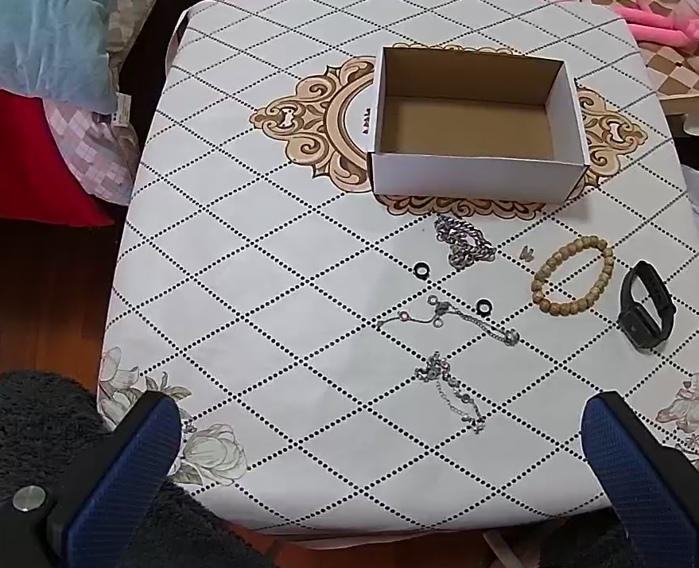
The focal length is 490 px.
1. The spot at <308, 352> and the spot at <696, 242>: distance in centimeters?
38.4 centimetres.
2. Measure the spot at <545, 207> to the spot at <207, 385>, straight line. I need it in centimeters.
33.6 centimetres.
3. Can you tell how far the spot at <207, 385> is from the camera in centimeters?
39.0 centimetres.
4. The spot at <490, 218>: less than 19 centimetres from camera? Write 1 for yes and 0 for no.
0
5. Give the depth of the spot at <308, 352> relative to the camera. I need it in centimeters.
39.4 centimetres.
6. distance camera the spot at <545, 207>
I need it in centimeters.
41.6 centimetres.
